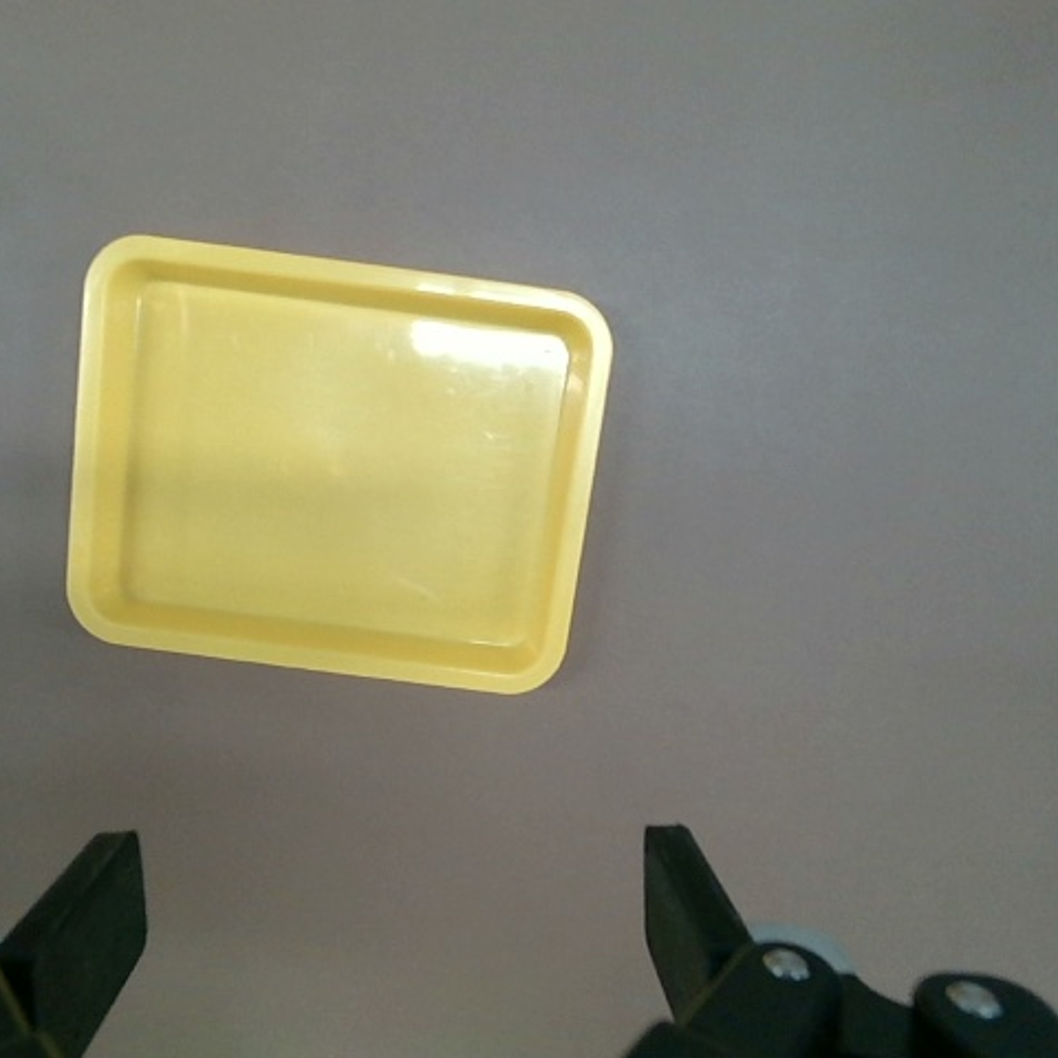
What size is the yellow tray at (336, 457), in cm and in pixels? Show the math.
Actual size ≈ 32.9 cm
Edges: (77, 433), (587, 499)
Apparent size = √((587 − 77)² + (499 − 433)²) = 514 px
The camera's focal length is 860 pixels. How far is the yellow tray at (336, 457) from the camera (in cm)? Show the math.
Depth = focal length × actual size / apparent size = 860 × 32.9 / 514 = 55.0 cm
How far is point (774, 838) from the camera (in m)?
0.613
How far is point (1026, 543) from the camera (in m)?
0.577
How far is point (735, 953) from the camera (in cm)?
11.2
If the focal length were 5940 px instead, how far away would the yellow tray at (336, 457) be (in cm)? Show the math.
Depth = focal length × actual size / apparent size = 5940 × 32.9 / 514 = 380.2 cm
